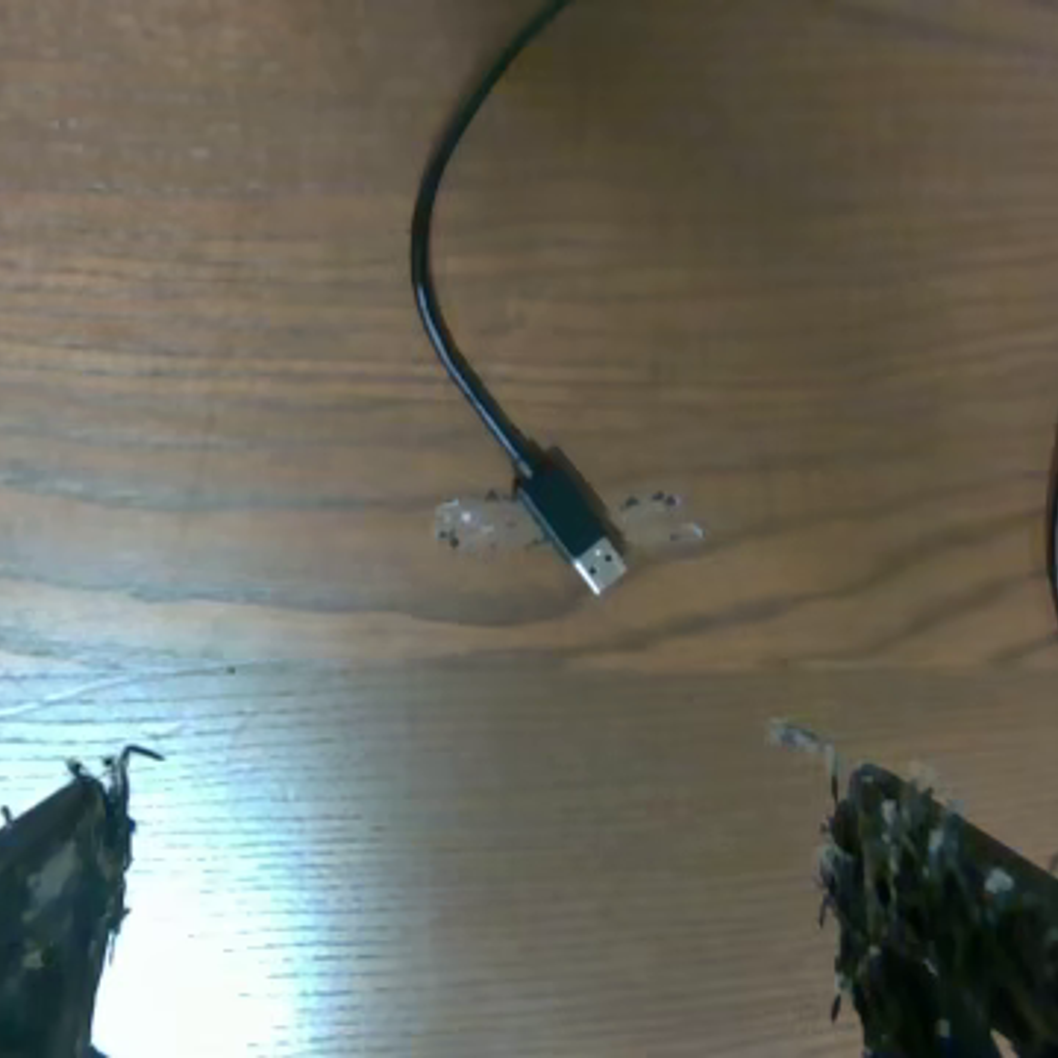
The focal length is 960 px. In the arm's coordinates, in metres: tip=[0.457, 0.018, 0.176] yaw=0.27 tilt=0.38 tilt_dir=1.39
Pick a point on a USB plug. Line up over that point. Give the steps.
USB plug: at (559, 501)
Where the gripper would land: (340, 589)
Gap right in the picture ≈ 0.062 m
Gap up in the picture ≈ 0.025 m
Picture right, in the arm's axes = (cos(yaw), sin(yaw)) = (cos(0.27), sin(0.27)) = (0.964, 0.267)
Picture up, in the arm's axes = (-sin(yaw), cos(yaw)) = (-0.267, 0.964)
Move = gap right × picture right + gap up × picture up = 0.062 × (0.964, 0.267) + 0.025 × (-0.267, 0.964) = (0.053, 0.041) m
New position = tip + move = (0.457, 0.018) + (0.053, 0.041) = (0.510, 0.059) m
Length of the move = √(0.053² + 0.041²) = 0.067 m
Already lined up (within 0.02 m)? 0.067 ≥ 0.02, so no
